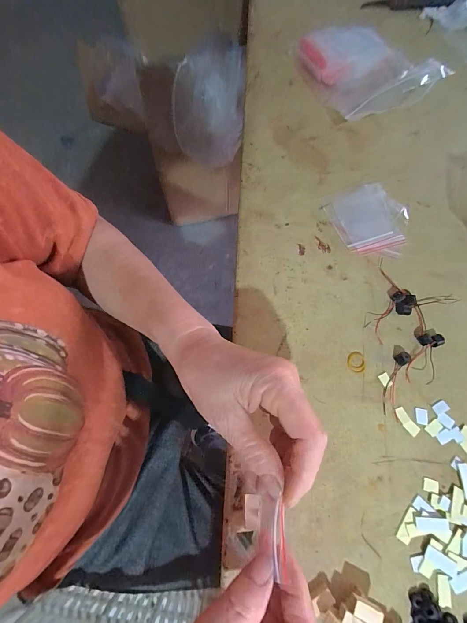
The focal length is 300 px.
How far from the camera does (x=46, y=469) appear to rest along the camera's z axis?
0.25 meters

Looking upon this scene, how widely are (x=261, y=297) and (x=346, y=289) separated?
0.10 metres

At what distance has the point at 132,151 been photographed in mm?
876

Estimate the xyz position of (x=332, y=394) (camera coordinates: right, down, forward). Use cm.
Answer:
(9.7, 8.1, 29.9)

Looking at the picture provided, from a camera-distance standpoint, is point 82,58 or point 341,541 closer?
point 341,541

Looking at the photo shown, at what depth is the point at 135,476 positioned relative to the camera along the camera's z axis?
1.247 feet

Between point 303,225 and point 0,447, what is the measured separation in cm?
35.3

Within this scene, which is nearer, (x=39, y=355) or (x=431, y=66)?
(x=39, y=355)

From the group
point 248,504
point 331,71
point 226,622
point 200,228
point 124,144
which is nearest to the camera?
point 226,622

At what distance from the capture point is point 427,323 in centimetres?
32.4

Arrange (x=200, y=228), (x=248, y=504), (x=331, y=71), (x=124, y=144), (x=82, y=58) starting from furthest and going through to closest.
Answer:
1. (x=200, y=228)
2. (x=124, y=144)
3. (x=82, y=58)
4. (x=331, y=71)
5. (x=248, y=504)

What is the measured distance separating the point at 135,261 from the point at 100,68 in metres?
0.69

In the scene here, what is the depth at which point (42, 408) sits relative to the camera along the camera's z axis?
24.1 centimetres

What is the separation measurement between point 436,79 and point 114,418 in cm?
56.9

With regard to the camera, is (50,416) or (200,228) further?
(200,228)

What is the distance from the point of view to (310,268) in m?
0.34

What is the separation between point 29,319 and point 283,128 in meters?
0.38

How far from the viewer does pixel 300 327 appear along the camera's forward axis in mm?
320

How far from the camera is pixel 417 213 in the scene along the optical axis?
1.230 feet

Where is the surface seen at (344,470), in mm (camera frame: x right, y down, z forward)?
(101, 145, 278)

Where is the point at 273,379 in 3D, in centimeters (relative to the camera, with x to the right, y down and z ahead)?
(2.6, 4.3, 19.6)

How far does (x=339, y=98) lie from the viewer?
44.5 cm

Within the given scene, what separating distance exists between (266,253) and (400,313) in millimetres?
157
